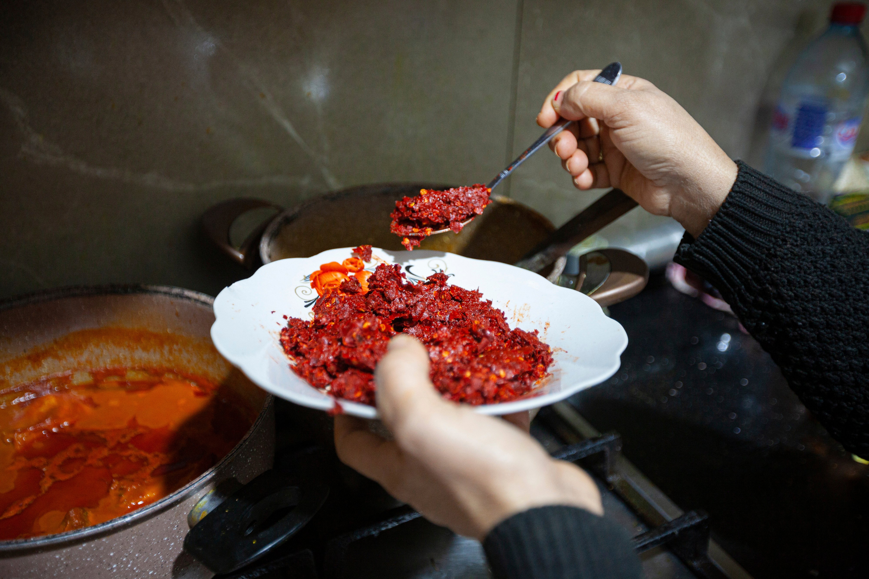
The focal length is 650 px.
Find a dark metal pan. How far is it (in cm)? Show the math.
Location: (373, 228)
Edge pixels: (203, 218), (640, 259)
Apparent span = √((640 − 203)² + (259 − 218)²) = 439 px
True span ≈ 36.6 cm
Distance = focal length × true span / apparent span = 650 × 36.6 / 439 = 54.2 cm
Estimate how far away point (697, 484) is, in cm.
54.7
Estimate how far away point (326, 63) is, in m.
0.556
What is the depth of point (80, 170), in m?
0.494
